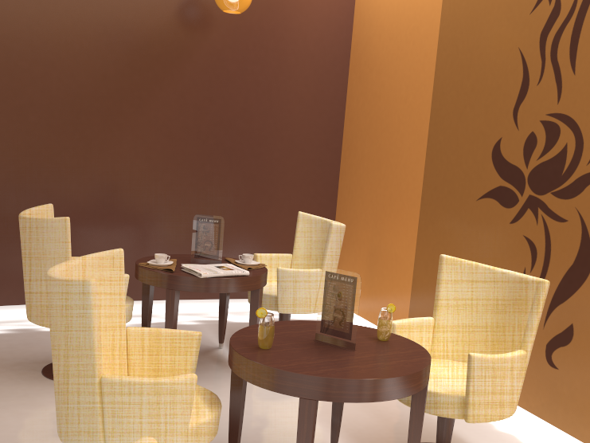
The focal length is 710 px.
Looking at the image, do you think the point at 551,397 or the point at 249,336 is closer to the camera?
the point at 249,336

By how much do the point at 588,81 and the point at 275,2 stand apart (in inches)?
129

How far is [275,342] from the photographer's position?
120 inches

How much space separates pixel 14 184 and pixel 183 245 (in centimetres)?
143

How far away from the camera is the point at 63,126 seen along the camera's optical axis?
5.65m

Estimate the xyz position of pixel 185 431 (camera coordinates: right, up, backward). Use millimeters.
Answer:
(-394, -758, -2549)

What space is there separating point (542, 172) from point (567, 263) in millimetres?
567

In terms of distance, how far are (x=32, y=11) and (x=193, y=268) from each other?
2484 millimetres

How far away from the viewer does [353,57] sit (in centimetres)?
653

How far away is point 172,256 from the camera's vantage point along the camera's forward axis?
5046 millimetres

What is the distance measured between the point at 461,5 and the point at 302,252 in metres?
2.16

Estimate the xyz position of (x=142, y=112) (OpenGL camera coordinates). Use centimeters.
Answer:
(-124, 89, -592)

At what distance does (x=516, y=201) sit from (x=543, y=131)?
46 cm

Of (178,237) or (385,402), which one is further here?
(178,237)

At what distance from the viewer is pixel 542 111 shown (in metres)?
4.08

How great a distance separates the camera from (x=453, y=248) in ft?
16.0

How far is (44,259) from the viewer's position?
4.09 m

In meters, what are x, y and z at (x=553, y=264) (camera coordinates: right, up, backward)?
(1.47, -0.24, -3.92)

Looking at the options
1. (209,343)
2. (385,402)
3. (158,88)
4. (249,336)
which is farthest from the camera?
(158,88)

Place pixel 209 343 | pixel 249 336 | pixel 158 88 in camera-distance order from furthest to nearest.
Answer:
pixel 158 88
pixel 209 343
pixel 249 336

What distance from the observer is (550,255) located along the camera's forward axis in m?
3.95

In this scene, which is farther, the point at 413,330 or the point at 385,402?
the point at 385,402

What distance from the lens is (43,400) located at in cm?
398
